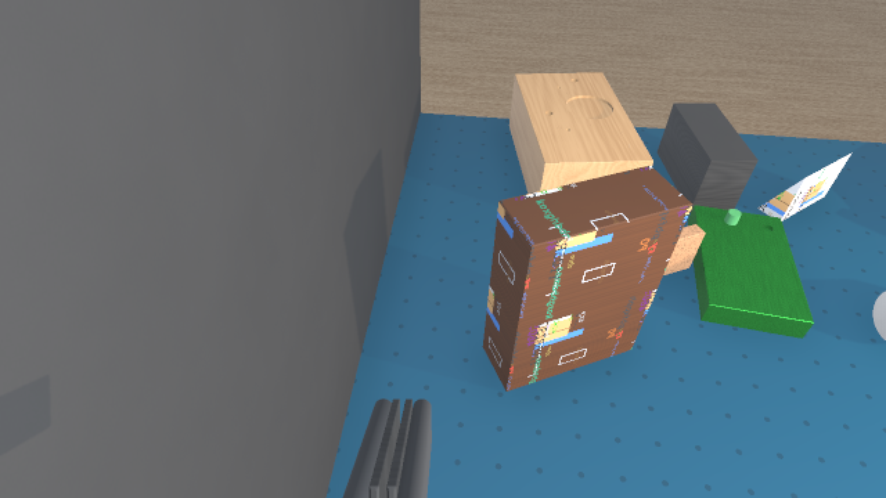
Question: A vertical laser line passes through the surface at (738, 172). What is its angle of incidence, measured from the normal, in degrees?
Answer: 90

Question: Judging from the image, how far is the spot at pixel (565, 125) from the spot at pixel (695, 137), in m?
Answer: 0.139

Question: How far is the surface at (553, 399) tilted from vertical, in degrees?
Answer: 90

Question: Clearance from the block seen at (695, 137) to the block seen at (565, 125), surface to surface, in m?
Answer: 0.062

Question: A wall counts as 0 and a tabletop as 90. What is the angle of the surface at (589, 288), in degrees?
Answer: 0

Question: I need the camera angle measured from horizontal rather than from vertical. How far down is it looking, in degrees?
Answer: 44

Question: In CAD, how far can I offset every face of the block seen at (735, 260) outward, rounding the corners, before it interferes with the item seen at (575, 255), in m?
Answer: 0.078

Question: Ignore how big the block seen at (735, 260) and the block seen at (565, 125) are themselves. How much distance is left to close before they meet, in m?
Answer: 0.055

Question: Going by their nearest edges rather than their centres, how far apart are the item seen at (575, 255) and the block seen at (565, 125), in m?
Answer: 0.128

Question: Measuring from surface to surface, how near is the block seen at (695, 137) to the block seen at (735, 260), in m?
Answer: 0.015

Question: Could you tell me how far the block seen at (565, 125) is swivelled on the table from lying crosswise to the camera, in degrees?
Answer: 86

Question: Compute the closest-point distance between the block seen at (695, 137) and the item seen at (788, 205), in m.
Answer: 0.030

